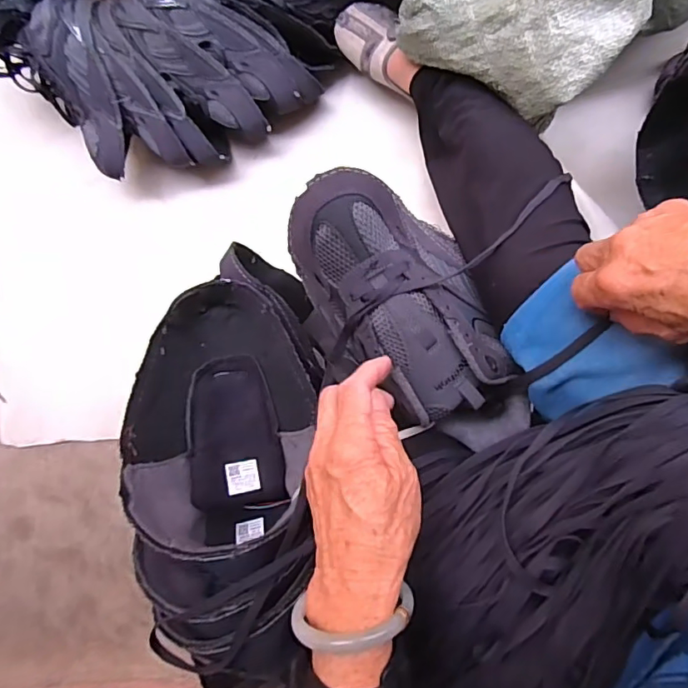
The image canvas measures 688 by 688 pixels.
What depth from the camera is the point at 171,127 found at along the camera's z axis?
26.92 inches

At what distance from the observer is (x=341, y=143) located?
0.761 m

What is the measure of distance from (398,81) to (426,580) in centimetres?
56.5

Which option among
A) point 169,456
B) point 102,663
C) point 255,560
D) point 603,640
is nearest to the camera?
point 603,640

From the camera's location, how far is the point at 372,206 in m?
0.363

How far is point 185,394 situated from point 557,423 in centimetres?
31.8

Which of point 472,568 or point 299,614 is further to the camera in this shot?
point 472,568

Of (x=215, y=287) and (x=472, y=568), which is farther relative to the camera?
(x=215, y=287)

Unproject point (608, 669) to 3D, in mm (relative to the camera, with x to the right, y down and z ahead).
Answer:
(161, 194, 306)

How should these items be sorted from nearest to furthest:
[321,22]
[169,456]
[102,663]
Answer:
[169,456]
[321,22]
[102,663]

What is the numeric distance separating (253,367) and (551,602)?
308 millimetres

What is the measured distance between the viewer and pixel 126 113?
68.7 cm

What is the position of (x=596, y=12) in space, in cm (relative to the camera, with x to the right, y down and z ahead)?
(23.1, -30.3, 41.7)

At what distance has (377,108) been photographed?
0.720 metres

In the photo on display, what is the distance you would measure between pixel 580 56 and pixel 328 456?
1.369 feet

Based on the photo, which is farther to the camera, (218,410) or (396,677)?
(218,410)

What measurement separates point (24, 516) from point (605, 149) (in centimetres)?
104.9

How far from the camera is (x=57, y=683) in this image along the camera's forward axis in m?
0.928

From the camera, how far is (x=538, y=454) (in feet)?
1.109

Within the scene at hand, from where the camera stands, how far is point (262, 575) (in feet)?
1.329

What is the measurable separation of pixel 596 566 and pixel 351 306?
23.0 cm

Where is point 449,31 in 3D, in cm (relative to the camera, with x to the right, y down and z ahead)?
(11.4, -33.3, 50.7)

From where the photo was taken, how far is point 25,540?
0.917 m
